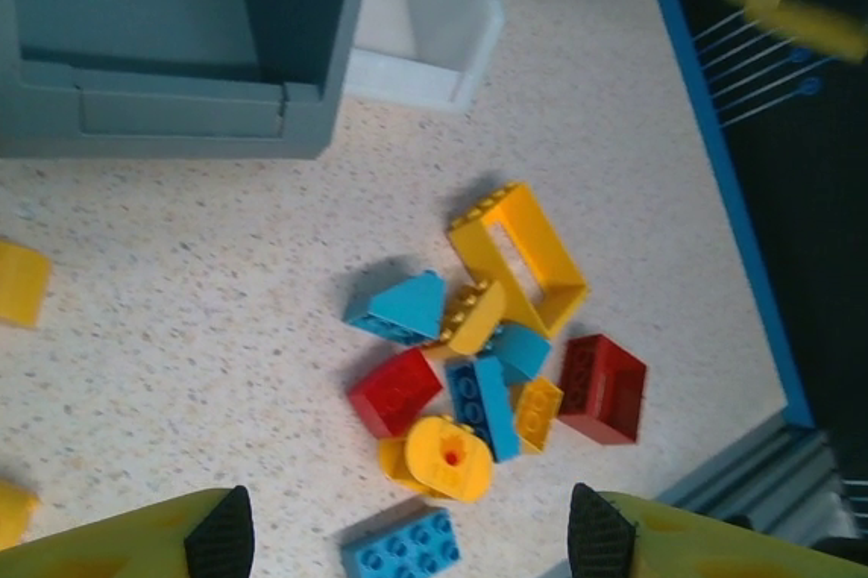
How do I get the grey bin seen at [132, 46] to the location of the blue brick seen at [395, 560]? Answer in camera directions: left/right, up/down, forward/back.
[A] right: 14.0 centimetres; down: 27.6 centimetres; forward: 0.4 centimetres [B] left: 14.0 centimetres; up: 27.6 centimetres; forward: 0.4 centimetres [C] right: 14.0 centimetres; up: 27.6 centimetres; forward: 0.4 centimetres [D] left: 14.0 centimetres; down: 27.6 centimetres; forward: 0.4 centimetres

[A]

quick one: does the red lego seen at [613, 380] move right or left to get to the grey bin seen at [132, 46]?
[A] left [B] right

[A]

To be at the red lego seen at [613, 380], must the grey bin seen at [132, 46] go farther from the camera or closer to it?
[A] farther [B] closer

[A]

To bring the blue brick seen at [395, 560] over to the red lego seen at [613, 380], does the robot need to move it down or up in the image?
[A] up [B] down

[A]

